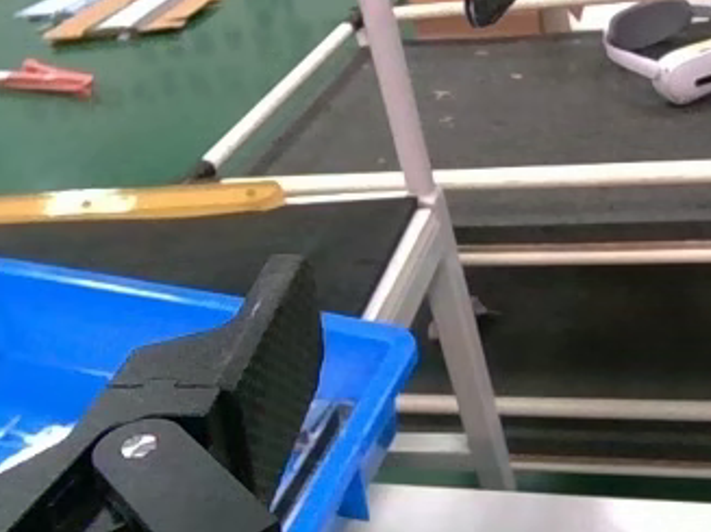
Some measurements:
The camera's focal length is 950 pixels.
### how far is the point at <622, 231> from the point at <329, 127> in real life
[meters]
Close to 0.59 meters.

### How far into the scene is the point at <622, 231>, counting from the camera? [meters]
That's 1.11 meters.

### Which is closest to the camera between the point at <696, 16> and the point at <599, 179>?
the point at <599, 179>

